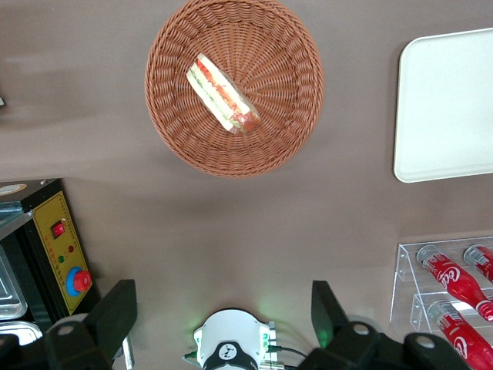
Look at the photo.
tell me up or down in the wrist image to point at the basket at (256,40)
Up.
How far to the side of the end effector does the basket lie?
Right 0.027m.
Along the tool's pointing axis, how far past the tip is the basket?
Approximately 0.379m.
